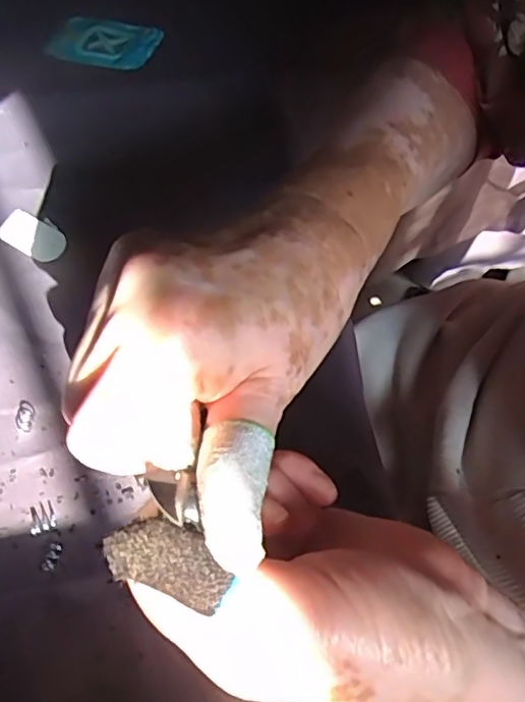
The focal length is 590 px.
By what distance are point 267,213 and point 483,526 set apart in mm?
221

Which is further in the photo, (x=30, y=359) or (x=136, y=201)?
(x=136, y=201)

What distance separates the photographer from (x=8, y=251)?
1.222 ft

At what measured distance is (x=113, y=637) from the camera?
258mm

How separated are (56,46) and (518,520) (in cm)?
49.9

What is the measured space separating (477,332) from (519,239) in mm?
445

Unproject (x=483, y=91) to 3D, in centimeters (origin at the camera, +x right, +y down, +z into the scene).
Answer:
(11.3, -13.3, 30.2)

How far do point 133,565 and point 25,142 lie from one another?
36.4 centimetres

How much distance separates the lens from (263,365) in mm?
178

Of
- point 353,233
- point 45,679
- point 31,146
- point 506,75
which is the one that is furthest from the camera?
point 31,146

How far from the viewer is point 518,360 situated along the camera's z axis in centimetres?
36.2

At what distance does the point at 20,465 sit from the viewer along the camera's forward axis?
0.30 meters

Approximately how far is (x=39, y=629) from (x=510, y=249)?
0.76 metres

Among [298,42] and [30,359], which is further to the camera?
[298,42]

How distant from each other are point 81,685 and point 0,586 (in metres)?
0.06

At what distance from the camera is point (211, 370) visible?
6.54 inches

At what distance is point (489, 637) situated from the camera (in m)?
0.17

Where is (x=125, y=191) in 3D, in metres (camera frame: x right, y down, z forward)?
(-0.112, -0.131, 0.483)

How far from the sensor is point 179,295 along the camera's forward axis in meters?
0.17

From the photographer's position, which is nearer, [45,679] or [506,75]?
[45,679]

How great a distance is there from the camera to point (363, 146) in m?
0.25

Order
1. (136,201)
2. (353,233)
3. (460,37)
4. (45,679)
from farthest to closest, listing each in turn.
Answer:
(136,201)
(460,37)
(45,679)
(353,233)

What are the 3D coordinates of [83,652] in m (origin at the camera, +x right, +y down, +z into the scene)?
(-0.077, 0.130, 0.255)
